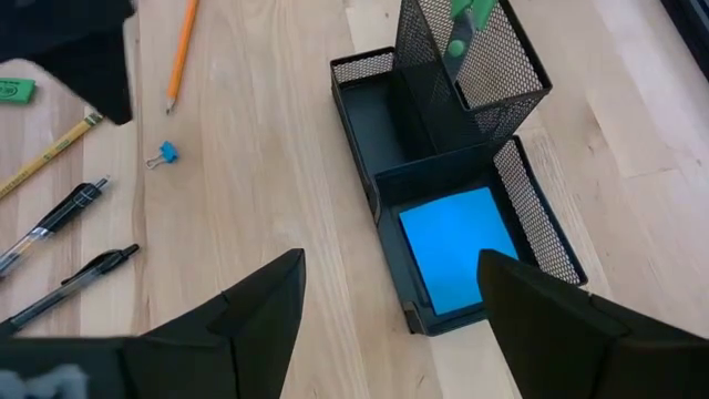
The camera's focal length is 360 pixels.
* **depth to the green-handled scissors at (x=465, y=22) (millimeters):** 227
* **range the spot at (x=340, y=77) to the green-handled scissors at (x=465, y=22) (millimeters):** 103
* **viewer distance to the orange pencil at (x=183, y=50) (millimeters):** 310
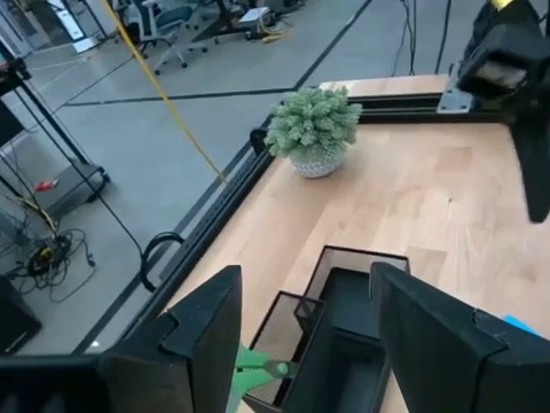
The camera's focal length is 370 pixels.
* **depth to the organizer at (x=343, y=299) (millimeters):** 450
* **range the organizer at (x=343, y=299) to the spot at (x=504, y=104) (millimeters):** 281
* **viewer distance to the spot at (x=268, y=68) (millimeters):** 3549
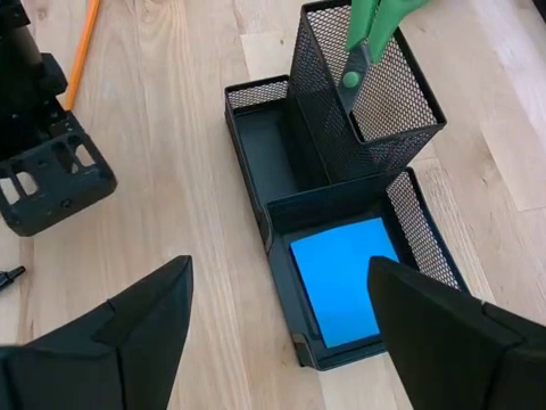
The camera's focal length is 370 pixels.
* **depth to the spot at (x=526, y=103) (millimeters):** 346
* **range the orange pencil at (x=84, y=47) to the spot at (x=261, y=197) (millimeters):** 211
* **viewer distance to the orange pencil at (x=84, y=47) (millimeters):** 316
